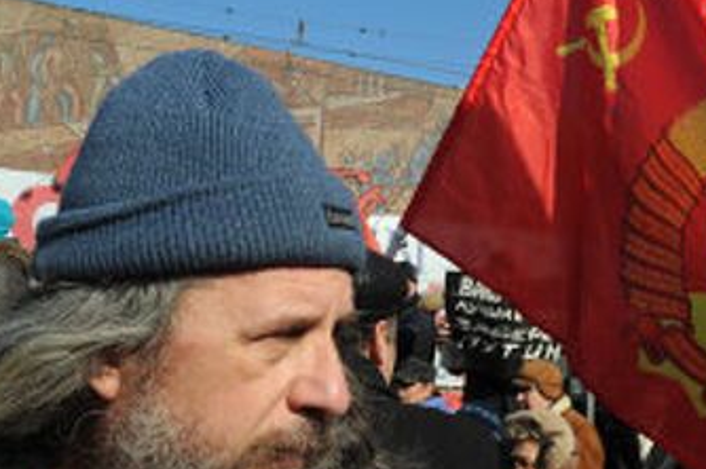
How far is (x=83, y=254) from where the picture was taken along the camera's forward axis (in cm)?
159

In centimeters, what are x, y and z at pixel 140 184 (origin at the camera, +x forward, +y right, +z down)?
(155, -28, -7)

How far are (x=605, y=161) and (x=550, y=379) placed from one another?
1.52 meters

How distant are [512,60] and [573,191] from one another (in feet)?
1.56

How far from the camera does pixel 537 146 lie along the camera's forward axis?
11.3ft

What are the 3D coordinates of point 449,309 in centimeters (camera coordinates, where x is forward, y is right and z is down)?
(669, 57, 44)

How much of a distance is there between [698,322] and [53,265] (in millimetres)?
2004

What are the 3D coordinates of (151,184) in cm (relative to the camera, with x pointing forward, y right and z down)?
(155, -27, -7)

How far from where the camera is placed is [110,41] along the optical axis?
23.3 metres

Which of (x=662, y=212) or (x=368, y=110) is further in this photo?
(x=368, y=110)

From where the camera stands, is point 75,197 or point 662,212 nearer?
point 75,197

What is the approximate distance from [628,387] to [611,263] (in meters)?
0.37

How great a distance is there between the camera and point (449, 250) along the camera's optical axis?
337cm

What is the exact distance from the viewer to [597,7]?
351 cm

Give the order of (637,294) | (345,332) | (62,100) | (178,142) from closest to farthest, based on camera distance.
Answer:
(178,142), (345,332), (637,294), (62,100)

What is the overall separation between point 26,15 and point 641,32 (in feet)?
68.5

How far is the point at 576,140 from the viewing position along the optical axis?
341cm

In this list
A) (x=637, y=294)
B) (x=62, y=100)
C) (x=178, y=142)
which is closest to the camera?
(x=178, y=142)

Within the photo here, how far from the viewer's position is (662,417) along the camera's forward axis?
3.02 metres

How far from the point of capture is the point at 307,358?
156 centimetres

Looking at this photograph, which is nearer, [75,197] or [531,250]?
[75,197]

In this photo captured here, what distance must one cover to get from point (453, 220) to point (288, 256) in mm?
1877

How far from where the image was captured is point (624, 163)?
3.31m
